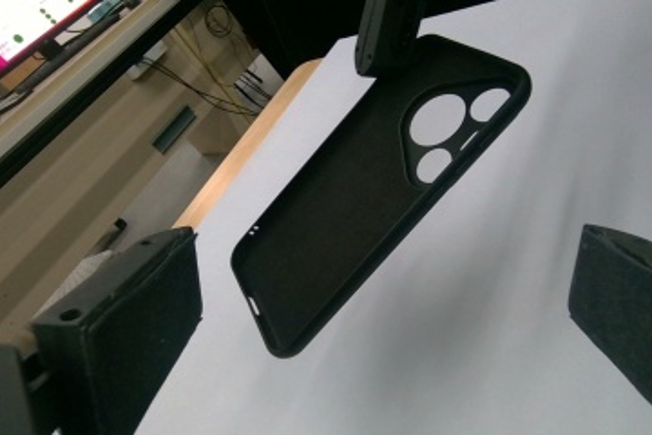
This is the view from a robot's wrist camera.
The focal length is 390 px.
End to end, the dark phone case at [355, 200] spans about 7 inches.
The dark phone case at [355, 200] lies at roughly 8 inches from the camera.
